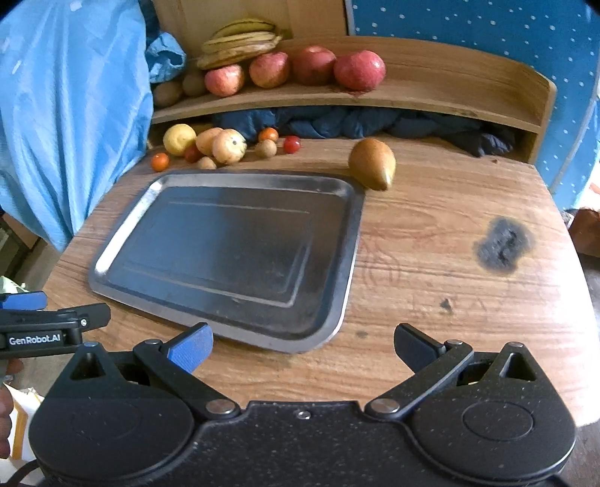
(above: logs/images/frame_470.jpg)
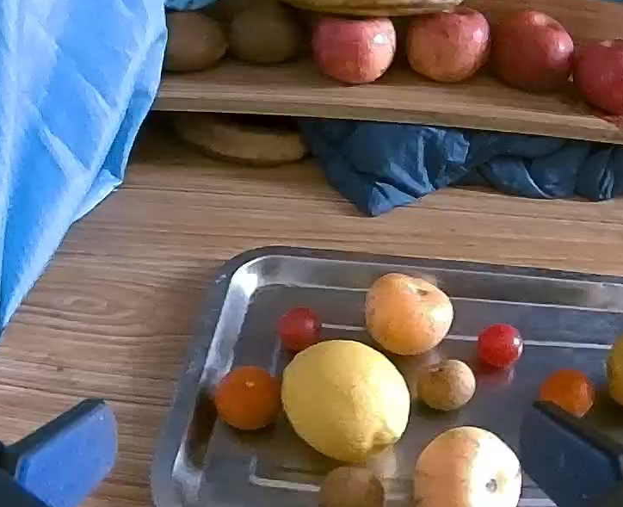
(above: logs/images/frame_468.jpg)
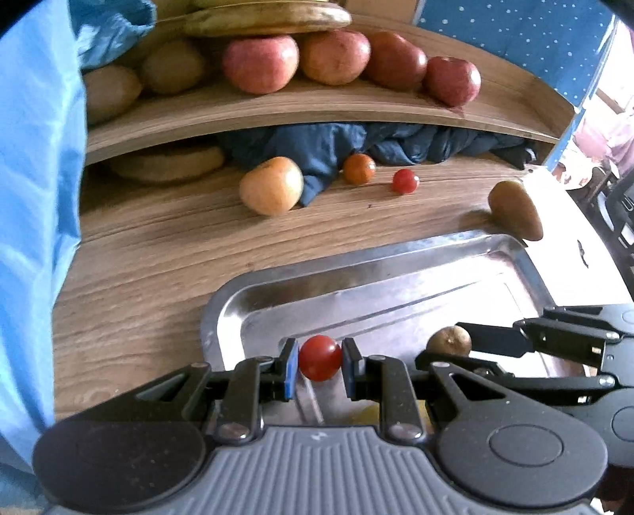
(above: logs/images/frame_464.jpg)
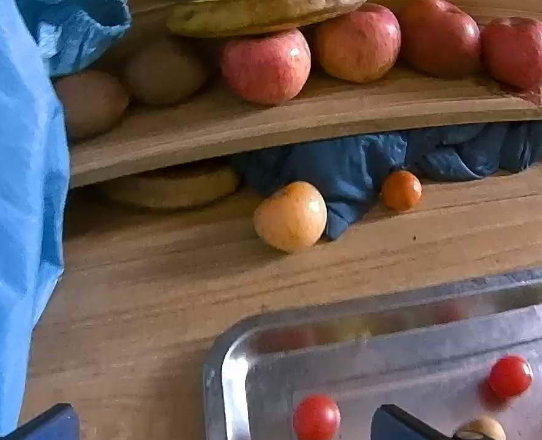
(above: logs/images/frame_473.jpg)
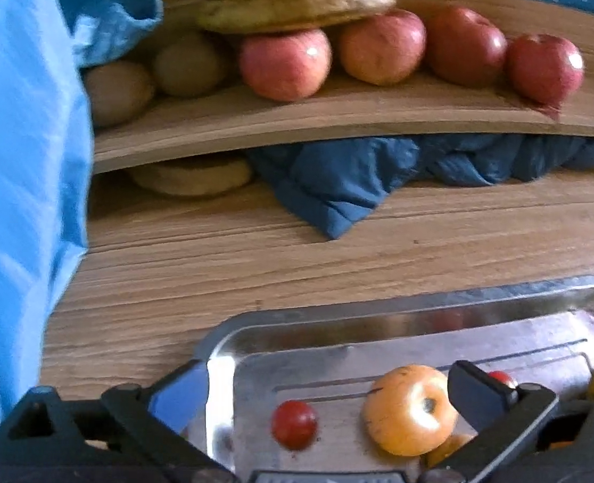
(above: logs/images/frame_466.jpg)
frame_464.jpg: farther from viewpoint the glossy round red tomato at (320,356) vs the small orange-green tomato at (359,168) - The small orange-green tomato.
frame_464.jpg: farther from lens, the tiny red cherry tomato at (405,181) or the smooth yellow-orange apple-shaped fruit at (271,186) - The tiny red cherry tomato.
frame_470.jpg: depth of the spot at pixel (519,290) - 19.9 cm.
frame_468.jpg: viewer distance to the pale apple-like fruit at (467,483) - 24.6 cm.
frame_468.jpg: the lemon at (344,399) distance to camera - 27.4 cm.
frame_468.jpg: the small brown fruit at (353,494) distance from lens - 26.6 cm.
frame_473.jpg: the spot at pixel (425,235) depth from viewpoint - 31.2 cm.
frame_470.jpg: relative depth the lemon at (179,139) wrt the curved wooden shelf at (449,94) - 7.0 cm.
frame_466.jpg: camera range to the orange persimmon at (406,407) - 16.6 cm.
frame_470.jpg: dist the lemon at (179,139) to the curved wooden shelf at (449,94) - 40.6 cm.
